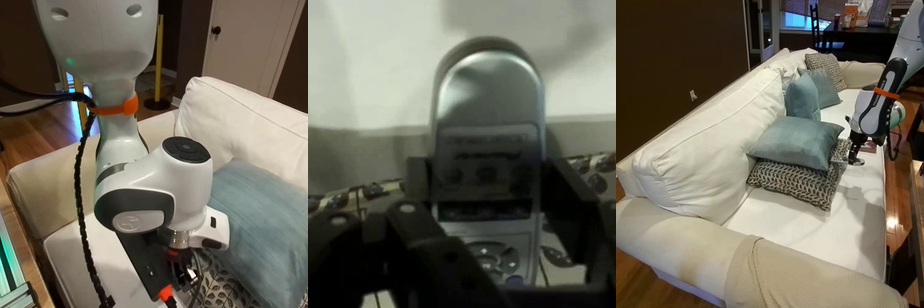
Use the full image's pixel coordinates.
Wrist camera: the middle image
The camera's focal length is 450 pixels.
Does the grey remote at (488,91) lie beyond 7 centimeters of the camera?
yes
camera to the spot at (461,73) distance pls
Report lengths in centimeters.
15
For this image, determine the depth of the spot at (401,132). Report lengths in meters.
0.33
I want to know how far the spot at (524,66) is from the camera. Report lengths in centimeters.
15
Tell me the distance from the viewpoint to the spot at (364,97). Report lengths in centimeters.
31
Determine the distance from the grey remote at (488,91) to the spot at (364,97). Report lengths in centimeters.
18
